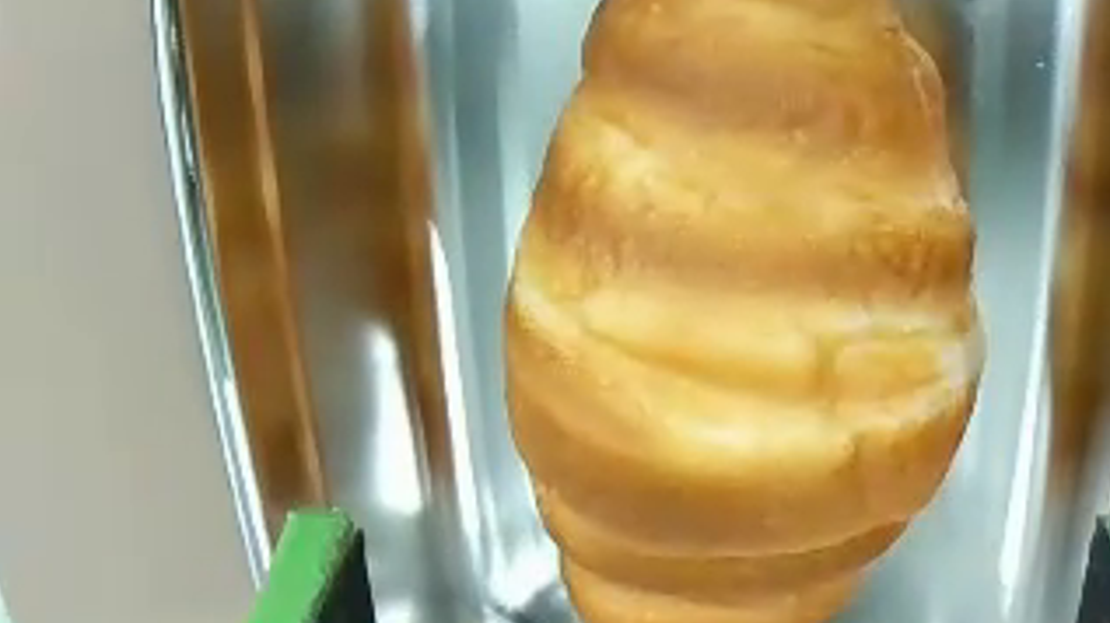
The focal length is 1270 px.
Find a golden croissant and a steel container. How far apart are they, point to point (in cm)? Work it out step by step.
Golden croissant: at (744, 274), depth ≈ 15.9 cm
Steel container: at (222, 379), depth ≈ 16.4 cm
Difference across the image ≈ 7.3 cm
Depth difference = 16.4 - 15.9 = 0.5 cm
Total distance = √(difference across the image² + depth difference²) = √(7.3² + 0.5²) = 7.3 cm
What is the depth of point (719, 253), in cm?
15.9
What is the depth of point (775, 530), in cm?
16.5
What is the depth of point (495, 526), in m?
0.23
